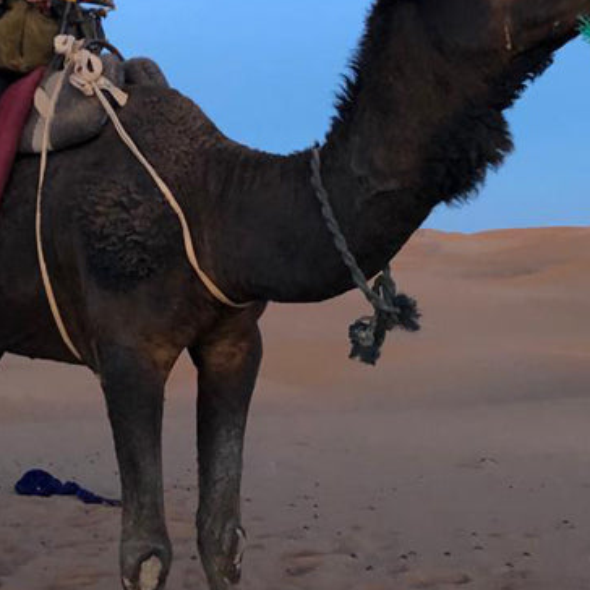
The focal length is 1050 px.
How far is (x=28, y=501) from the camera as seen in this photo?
27.7ft

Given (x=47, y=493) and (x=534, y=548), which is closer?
(x=534, y=548)

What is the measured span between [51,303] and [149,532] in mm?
949

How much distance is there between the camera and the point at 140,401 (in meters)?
3.68

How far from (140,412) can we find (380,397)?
13018 mm

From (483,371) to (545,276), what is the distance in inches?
575

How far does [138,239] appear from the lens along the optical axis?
364 cm

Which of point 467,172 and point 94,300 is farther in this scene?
point 94,300

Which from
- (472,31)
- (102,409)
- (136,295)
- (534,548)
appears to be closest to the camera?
(472,31)

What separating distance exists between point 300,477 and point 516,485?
205 centimetres

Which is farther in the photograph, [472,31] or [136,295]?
[136,295]

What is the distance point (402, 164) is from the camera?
10.4ft

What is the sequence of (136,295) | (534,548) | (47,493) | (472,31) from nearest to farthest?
(472,31) → (136,295) → (534,548) → (47,493)

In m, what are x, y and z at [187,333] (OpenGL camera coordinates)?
(-0.38, -0.14, -3.73)

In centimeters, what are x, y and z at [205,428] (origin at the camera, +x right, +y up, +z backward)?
(-35, -53, -415)

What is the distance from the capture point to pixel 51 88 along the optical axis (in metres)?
4.10

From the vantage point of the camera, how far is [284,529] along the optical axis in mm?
7673

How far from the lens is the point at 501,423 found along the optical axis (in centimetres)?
1327

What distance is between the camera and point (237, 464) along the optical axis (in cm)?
418

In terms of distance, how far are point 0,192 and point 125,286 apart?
0.81 metres

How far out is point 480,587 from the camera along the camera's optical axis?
19.6 feet

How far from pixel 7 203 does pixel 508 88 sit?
2044mm

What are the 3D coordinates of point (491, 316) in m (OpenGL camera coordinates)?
(4.52, -0.50, -24.64)
